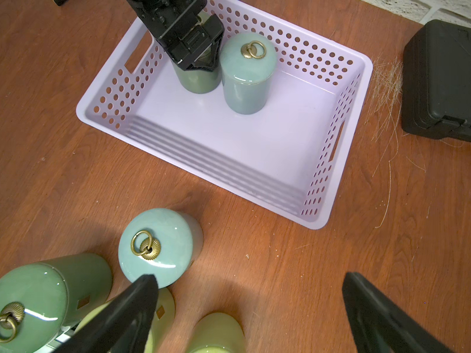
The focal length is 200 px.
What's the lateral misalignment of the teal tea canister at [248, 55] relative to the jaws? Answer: Left 0.8 cm.
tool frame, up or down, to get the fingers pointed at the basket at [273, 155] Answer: Down.
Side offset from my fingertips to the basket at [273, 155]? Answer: Right 3.4 cm.
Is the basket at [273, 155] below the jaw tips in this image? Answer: No.
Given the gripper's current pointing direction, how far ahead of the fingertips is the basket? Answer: 25.1 cm.
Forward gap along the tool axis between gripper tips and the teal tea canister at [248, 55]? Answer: 23.9 cm.
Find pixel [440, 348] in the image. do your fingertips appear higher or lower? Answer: Higher.
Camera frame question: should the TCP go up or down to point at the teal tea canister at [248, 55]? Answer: Up.
